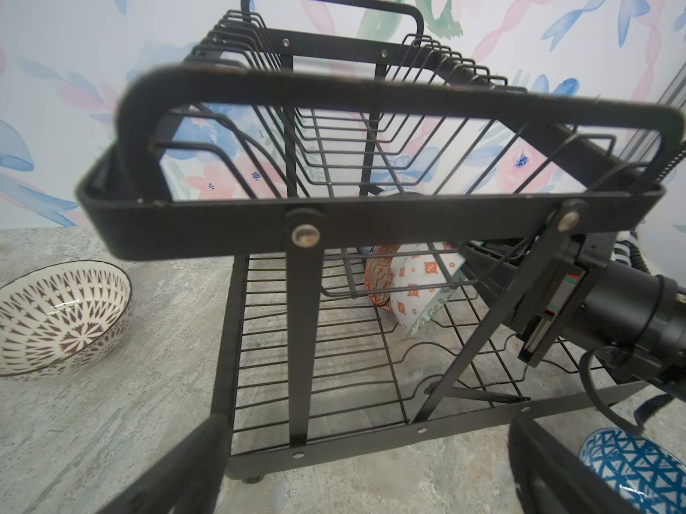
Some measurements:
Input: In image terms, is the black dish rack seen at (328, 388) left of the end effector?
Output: yes
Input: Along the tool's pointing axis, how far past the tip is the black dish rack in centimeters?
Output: Something like 15.2 centimeters.
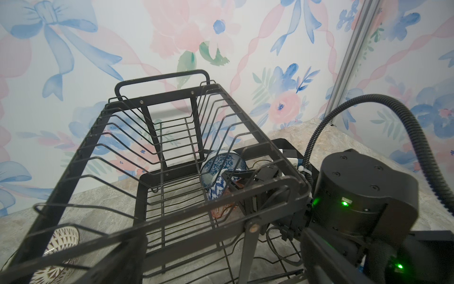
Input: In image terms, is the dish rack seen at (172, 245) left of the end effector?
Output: yes
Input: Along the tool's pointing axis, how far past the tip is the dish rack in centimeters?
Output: Something like 0.5 centimeters.
